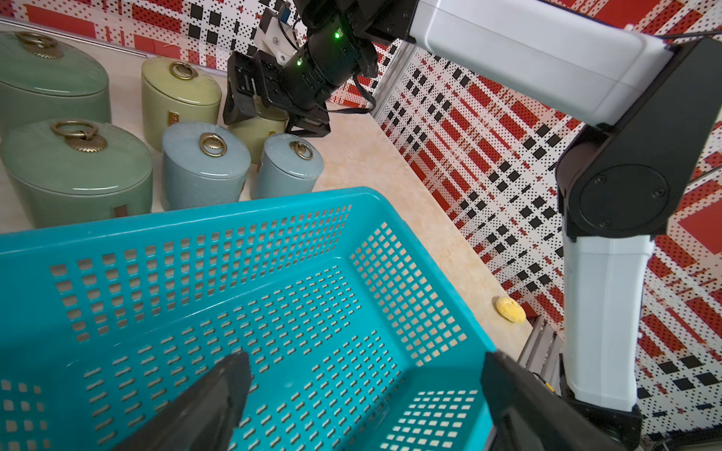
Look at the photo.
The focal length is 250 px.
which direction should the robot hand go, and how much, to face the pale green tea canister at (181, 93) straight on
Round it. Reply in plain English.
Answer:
Move 21 centimetres to the left and 8 centimetres up to align with the pale green tea canister at (181, 93).
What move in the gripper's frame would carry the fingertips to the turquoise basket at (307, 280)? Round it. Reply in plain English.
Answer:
In the end effector's own frame, reaching the turquoise basket at (307, 280) takes a move of 8 centimetres to the left, 13 centimetres down and 20 centimetres forward.
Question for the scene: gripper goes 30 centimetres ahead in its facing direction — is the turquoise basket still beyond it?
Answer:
Nope
